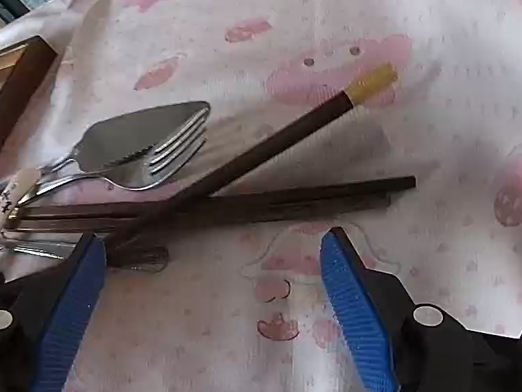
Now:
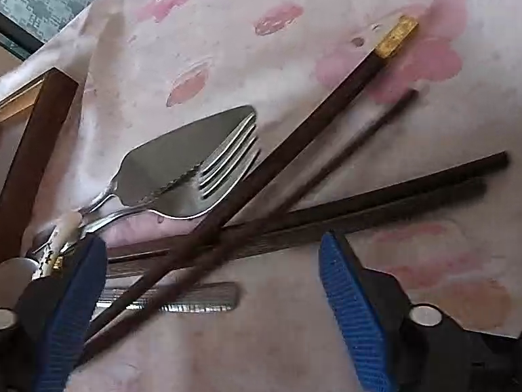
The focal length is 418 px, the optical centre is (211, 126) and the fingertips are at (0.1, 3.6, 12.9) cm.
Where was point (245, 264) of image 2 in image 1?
[176, 234]
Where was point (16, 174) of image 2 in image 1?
out of view
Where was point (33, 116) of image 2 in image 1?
[10, 77]
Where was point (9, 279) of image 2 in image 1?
out of view
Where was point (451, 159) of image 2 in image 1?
[367, 174]
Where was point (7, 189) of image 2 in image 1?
out of view
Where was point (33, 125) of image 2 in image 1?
[9, 86]
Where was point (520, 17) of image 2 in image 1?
[452, 67]
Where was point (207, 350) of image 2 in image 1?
[132, 306]
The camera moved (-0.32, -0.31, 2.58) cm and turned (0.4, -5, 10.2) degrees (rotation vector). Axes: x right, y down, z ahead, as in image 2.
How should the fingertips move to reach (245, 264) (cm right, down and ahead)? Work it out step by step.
Match in image 1: (176, 234)
Lens distortion: small
Without the rotation = (176, 234) rotated by (-0.4, 5, -10.2) degrees = (232, 238)
Disparity in y = 238 - 264 = -26 px
Pixels from centre = 238 - 126 = 112 px
Depth = (focal length × move down - pixels from centre × move ahead) / disparity = (418 × (-0.31) - 112 × 2.58) / (-26) = (-129.58 - 288.96) / (-26) = -418.54 / (-26) = 16.1 cm
Right of the camera ≈ 1.4 cm
Down from the camera ≈ 5.5 cm
Offset = (right, down, depth) - fingertips = (1.4, 5.5, 16.1) - (0.1, 3.6, 12.9) = (1.3, 1.9, 3.2) cm
Would closing now pinch that exact spot? no
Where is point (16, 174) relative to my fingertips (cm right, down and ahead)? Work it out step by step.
Match in image 1: out of view, so can't triangulate
Estimated depth ≈ 28.6 cm
Right of the camera ≈ -14.6 cm
Down from the camera ≈ 3.6 cm
Offset = (right, down, depth) - fingertips = (-14.6, 3.6, 28.6) - (0.1, 3.6, 12.9) = (-14.7, 0.0, 15.7) cm
Would closing now pinch that exact spot? no
